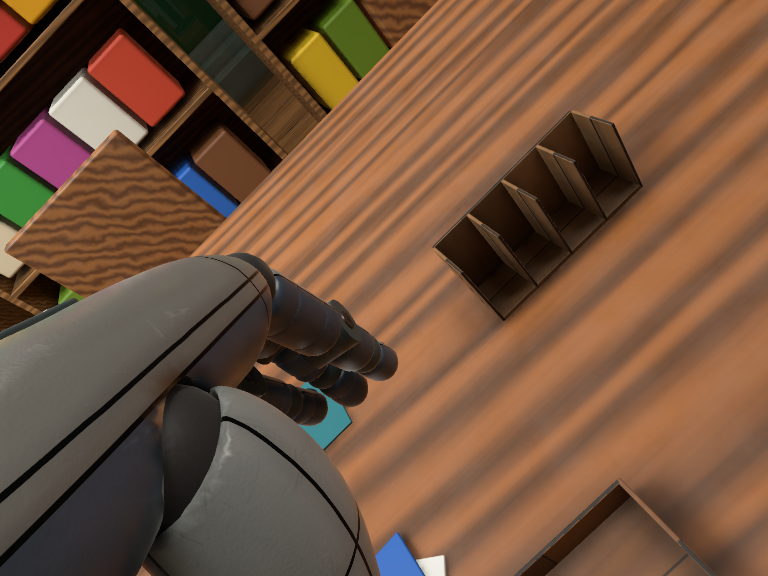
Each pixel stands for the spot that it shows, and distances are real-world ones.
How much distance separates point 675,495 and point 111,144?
1.356 metres

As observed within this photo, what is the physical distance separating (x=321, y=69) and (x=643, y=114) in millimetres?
2087

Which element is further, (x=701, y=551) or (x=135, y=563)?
(x=701, y=551)

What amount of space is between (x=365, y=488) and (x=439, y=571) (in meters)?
0.102

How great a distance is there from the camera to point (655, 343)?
0.384 meters

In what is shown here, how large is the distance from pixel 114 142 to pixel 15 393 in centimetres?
142.4

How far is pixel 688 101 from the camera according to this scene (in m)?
0.487

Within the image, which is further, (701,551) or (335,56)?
(335,56)

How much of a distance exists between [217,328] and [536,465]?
34.2 cm

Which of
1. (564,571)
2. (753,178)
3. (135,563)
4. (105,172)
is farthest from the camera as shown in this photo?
(105,172)

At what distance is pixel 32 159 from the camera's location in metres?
2.108

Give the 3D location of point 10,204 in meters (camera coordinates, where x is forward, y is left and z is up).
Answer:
(2.149, 1.451, 0.324)

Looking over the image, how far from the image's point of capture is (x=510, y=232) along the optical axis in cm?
49.3

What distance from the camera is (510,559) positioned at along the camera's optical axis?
36.3 centimetres

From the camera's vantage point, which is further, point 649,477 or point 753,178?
point 753,178

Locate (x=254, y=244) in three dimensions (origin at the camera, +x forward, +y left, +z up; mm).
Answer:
(850, 199, 67)

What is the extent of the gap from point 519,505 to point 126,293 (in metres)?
0.351

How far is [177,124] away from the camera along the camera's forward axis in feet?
7.241

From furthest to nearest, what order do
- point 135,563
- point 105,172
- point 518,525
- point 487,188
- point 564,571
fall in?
1. point 105,172
2. point 487,188
3. point 518,525
4. point 564,571
5. point 135,563

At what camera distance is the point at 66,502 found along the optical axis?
58 millimetres

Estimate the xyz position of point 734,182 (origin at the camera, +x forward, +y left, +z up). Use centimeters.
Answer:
(41.6, -26.4, 7.9)

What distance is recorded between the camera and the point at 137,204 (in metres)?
1.393

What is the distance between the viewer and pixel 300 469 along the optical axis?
83 mm
